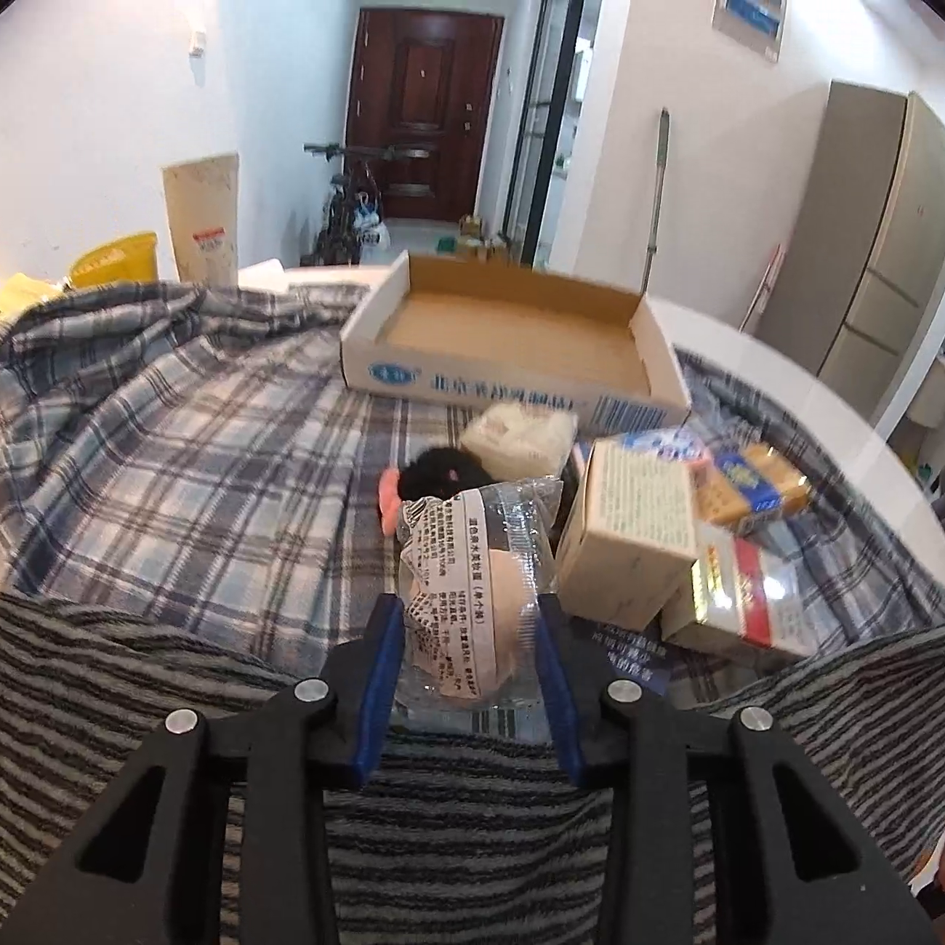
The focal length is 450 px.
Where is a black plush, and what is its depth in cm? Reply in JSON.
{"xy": [445, 470], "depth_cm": 19.8}
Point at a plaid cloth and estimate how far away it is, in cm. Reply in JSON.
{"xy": [158, 454], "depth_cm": 23.2}
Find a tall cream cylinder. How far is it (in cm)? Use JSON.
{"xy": [198, 188], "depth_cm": 29.4}
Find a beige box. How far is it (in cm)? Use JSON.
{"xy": [626, 549], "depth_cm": 14.1}
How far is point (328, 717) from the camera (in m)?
0.07
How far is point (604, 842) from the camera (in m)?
0.10
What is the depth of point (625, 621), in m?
0.17
